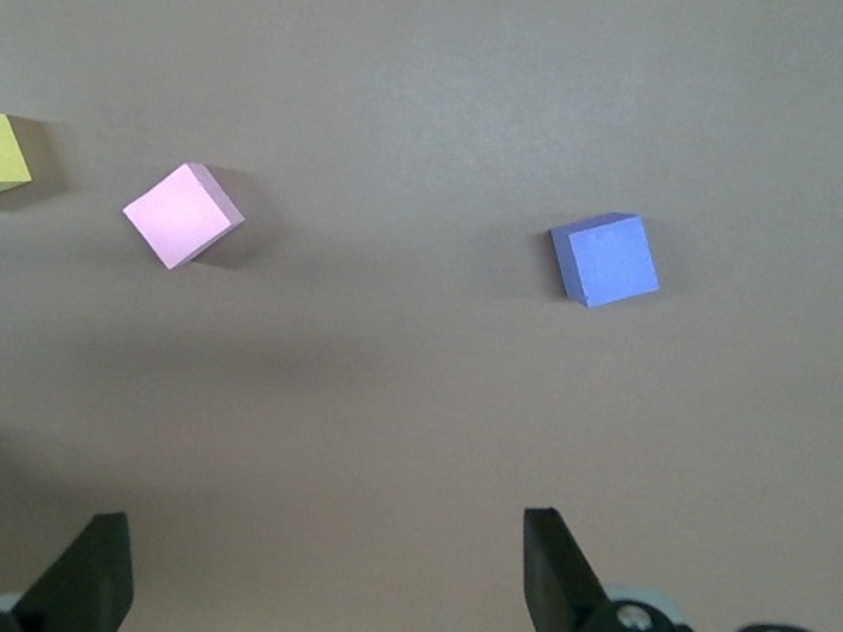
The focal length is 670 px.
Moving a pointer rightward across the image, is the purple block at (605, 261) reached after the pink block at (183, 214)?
yes
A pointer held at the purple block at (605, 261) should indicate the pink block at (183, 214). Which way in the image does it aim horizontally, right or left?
left
